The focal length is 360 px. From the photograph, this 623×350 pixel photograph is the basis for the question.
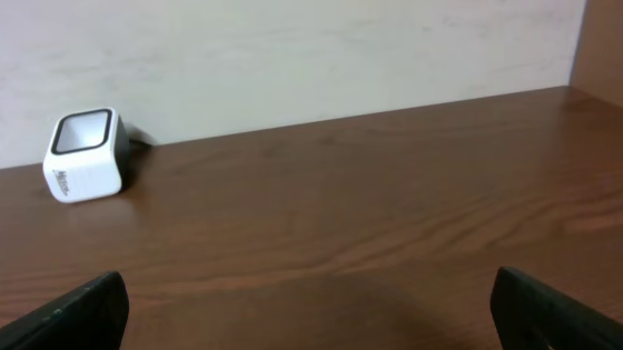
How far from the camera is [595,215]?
35.6cm

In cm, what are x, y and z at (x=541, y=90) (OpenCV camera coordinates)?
(40.9, -15.1, 64.4)

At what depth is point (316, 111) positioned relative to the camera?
0.609 metres

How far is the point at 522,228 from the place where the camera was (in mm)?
348

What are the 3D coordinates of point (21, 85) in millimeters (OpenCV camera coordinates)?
(-427, -133, 517)

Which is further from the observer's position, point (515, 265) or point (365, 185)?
point (365, 185)

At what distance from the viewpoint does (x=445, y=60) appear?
1.977 ft

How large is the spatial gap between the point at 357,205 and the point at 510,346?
31.5cm

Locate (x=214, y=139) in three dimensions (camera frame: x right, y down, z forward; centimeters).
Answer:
(-16.3, -5.9, 59.9)

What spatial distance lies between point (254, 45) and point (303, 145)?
0.549 ft

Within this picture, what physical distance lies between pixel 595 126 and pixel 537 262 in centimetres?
32.5

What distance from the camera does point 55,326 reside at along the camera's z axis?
6.7 centimetres

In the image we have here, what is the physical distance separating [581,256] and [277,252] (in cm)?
26.7

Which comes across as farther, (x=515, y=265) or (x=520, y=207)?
(x=520, y=207)

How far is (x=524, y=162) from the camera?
449mm

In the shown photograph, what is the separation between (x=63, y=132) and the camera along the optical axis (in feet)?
1.550

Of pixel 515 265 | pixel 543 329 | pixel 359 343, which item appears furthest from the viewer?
pixel 515 265

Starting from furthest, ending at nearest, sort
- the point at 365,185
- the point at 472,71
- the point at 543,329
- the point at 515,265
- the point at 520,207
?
the point at 472,71
the point at 365,185
the point at 520,207
the point at 515,265
the point at 543,329

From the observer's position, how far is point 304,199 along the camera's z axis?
0.424 meters

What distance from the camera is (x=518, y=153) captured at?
469 mm

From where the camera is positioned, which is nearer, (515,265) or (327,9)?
(515,265)

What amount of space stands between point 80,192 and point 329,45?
40.7cm

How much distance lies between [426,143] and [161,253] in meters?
0.370
